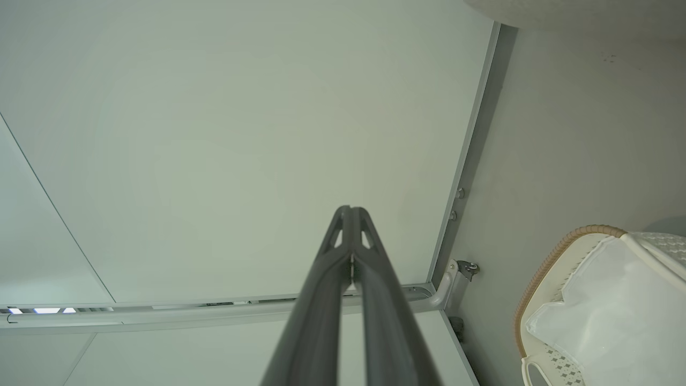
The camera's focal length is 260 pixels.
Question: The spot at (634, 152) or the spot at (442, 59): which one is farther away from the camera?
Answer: The spot at (442, 59).

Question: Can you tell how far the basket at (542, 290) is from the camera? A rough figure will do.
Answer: 422mm.

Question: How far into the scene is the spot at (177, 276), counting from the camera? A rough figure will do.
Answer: 866mm.

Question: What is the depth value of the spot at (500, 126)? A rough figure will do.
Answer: 691mm.

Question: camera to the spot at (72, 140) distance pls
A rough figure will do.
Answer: 610mm.

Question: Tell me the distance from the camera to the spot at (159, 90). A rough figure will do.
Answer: 586mm.

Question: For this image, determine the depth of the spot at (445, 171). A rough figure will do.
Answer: 773mm.

